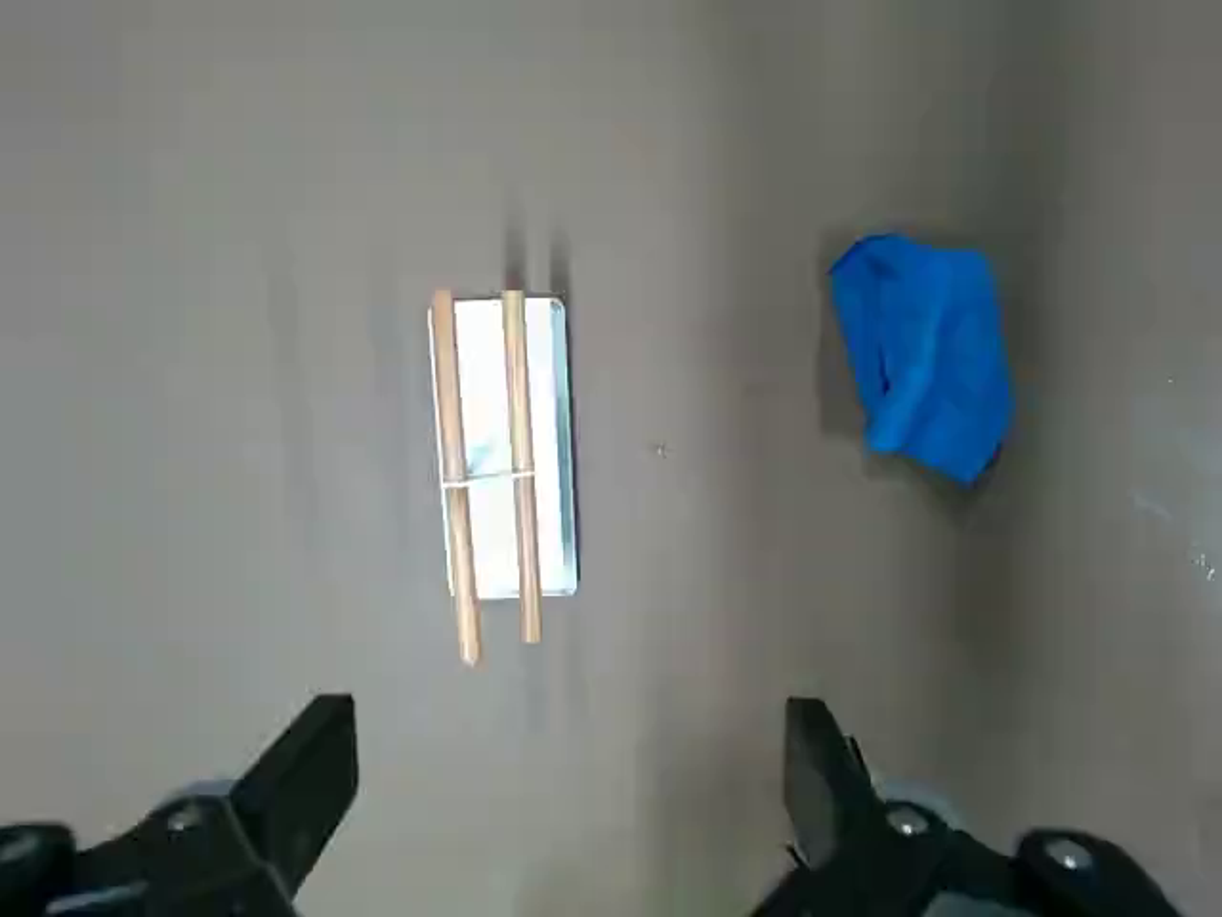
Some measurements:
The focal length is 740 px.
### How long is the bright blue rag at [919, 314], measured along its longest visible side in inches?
7.3 inches.

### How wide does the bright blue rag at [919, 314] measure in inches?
4.6 inches.

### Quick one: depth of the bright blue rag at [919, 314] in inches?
22.5 inches.

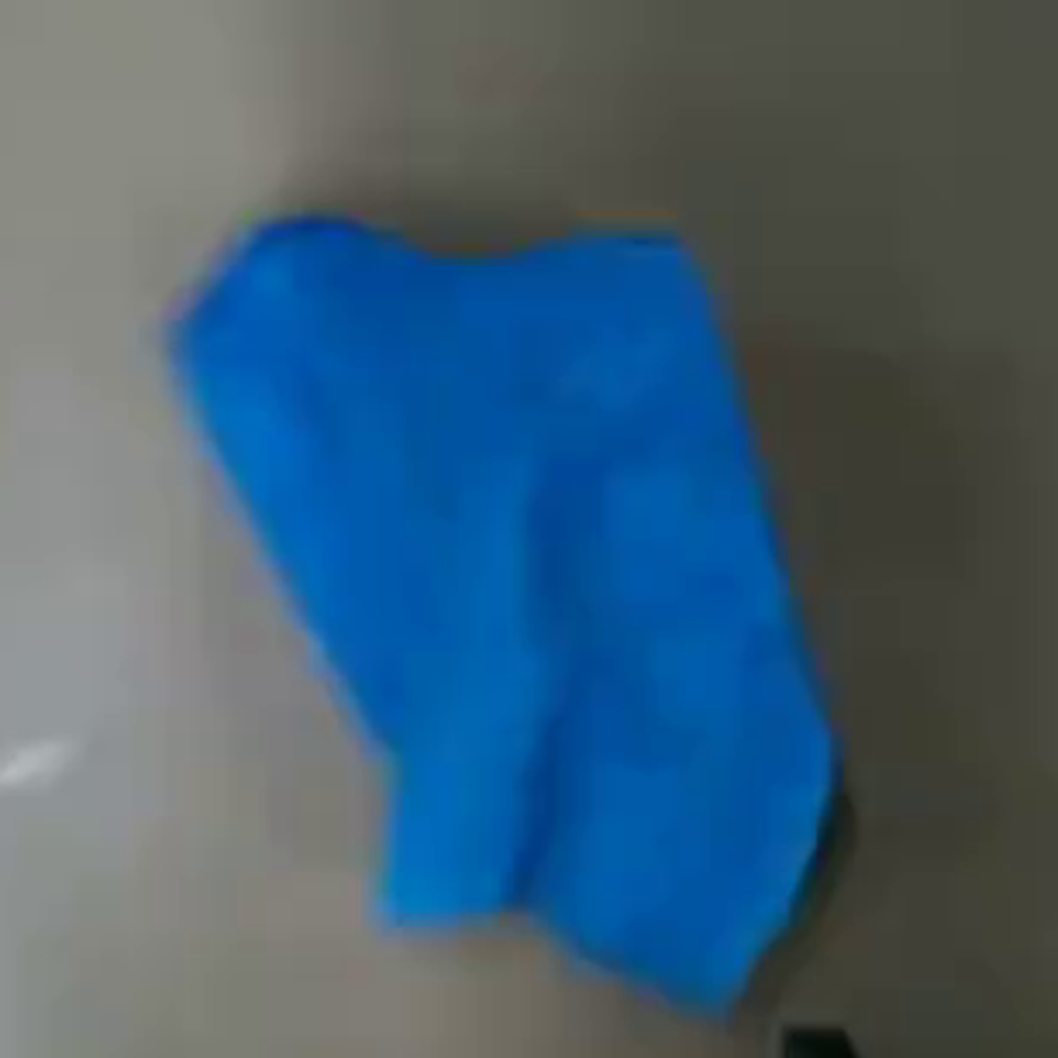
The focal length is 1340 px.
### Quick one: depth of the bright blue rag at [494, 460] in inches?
10.9 inches.

